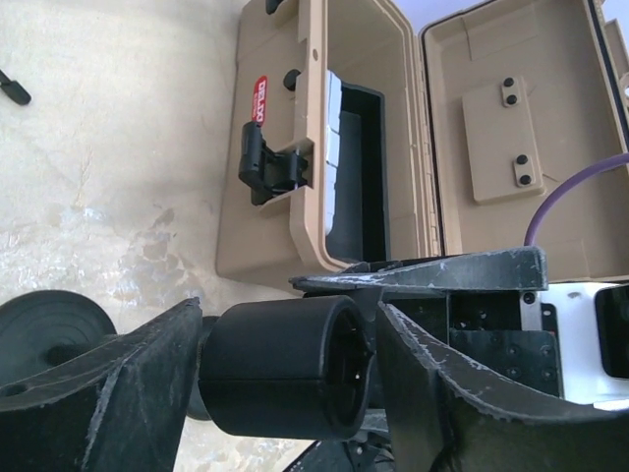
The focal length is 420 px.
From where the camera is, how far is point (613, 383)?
195 millimetres

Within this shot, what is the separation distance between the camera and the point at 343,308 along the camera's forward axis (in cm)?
13.3

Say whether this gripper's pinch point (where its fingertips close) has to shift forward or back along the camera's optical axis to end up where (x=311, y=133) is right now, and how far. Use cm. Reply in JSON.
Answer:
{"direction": "forward", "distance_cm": 25.3}

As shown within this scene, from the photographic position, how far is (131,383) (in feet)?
0.283

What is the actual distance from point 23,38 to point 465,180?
52.9 centimetres

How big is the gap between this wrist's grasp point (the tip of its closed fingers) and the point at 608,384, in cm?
16.1

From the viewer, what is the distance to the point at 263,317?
0.132m

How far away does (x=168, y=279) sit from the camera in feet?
1.465

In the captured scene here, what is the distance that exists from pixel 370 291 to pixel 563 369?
0.329ft

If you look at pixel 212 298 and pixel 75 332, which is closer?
pixel 75 332

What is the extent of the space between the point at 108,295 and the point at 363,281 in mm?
294

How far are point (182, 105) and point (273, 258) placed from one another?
9.20 inches

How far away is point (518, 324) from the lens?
0.668ft

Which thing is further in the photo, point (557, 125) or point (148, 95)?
point (557, 125)

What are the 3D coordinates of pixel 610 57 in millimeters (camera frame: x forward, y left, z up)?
(502, -353, 212)

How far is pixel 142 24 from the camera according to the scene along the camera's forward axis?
1.608 ft

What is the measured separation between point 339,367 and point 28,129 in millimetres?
384

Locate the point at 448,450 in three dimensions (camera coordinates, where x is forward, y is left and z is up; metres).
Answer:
(0.074, -0.024, -0.038)

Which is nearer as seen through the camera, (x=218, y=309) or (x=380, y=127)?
(x=218, y=309)

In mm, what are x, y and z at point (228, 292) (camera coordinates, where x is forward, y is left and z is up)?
(503, 103, -67)

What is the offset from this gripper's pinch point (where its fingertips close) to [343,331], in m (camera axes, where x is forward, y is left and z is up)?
(-0.014, -0.018, -0.005)

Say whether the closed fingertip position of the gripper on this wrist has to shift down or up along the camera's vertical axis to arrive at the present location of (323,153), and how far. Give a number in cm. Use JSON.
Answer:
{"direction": "up", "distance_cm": 10.4}

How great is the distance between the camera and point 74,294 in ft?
1.197

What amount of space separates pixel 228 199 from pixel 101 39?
0.215 m

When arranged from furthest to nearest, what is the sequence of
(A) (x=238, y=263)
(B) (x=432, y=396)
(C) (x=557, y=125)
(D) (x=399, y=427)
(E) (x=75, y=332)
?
(C) (x=557, y=125) → (A) (x=238, y=263) → (E) (x=75, y=332) → (D) (x=399, y=427) → (B) (x=432, y=396)

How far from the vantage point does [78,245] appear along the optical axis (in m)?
0.384

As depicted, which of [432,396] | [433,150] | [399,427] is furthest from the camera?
[433,150]
